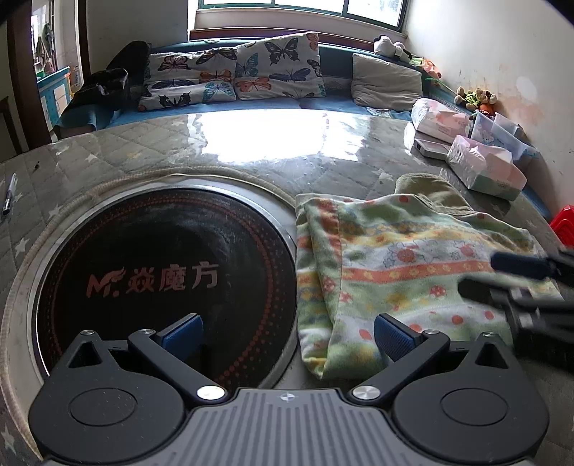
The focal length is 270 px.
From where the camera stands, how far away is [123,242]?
20.2cm

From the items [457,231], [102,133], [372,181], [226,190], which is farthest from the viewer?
[102,133]

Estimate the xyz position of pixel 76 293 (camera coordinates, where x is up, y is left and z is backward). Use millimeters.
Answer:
(-33, 171, -163)

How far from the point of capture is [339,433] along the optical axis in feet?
0.16

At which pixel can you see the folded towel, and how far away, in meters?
(398, 265), 0.188 meters

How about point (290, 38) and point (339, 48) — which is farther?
point (339, 48)

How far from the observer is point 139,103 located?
1.20 metres

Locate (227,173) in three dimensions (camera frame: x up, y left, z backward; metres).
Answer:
(0.085, 0.067, -0.275)

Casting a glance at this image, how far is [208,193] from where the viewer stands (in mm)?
254

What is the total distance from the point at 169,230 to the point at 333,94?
1.83 metres

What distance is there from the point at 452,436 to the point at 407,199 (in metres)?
0.22

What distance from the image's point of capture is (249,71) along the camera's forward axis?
54.08 inches

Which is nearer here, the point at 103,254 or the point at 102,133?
the point at 103,254

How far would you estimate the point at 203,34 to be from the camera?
1443 millimetres

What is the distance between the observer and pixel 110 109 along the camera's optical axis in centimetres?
98.9

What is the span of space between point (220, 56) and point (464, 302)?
1.75 metres

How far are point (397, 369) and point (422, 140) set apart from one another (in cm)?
43.3

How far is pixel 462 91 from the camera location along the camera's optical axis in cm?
142.8
